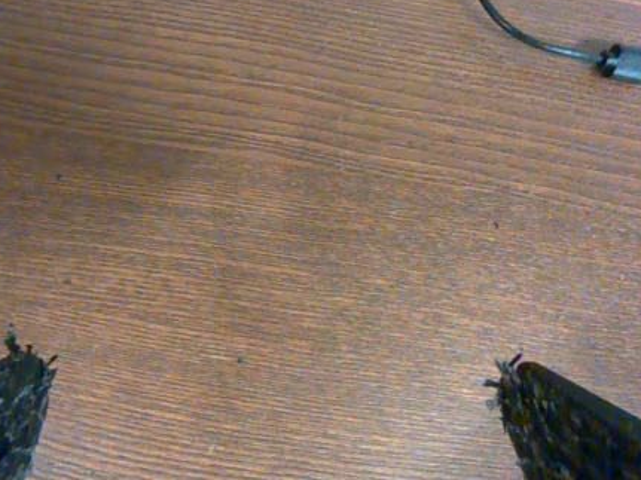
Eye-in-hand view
How far must you still advance to be level with the plug? Roughly is fine.
~15 cm

Horizontally speaking, is the plug right of the tool tip?
Yes

In the gripper frame, how far must I translate up or down so I'm aligned with the plug? Roughly is fine.
4 cm up

